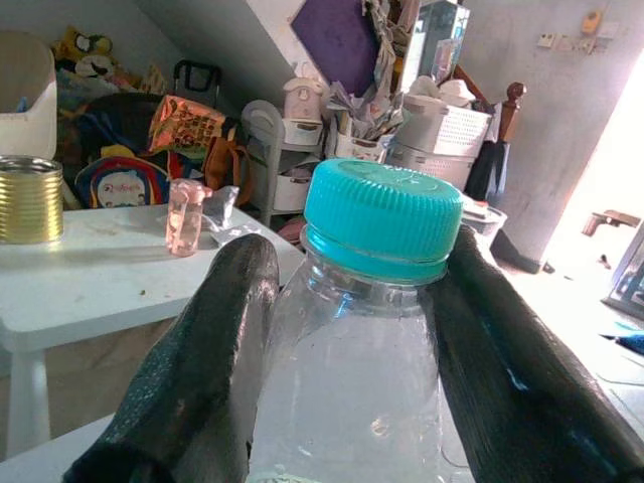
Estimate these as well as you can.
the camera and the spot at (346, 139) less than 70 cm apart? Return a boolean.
False
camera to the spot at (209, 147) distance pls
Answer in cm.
146.3 cm
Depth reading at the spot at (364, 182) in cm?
7.1 cm
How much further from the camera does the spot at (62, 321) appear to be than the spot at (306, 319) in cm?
64.0 cm
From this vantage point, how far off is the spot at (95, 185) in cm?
130.5 cm
